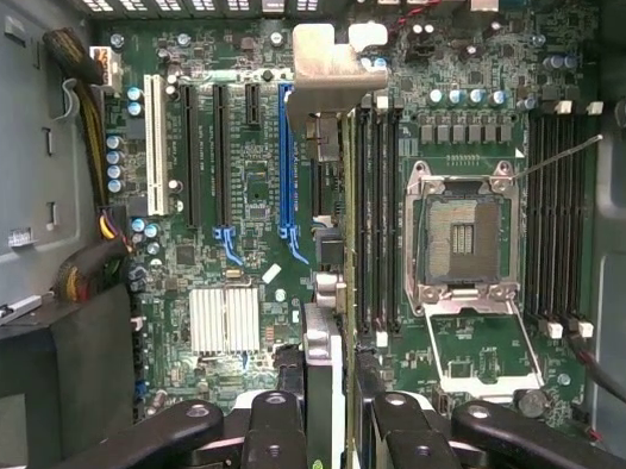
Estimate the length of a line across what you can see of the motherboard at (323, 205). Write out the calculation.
Actual size: about 31.4 cm
Edge pixels: (112, 202), (590, 210)
Size in pixels = sqrt((590 - 112)^2 + (210 - 202)^2) = 478 px
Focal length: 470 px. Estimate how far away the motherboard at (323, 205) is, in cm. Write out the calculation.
Distance from the camera = focal length * actual size / size in pixels = 470 * 31.4 / 478 = 30.9 cm
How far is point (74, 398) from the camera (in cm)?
20.6
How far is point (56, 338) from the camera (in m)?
0.193
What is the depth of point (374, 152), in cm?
30.1
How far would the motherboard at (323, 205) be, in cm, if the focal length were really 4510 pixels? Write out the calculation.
Distance from the camera = focal length * actual size / size in pixels = 4510 * 31.4 / 478 = 296.3 cm
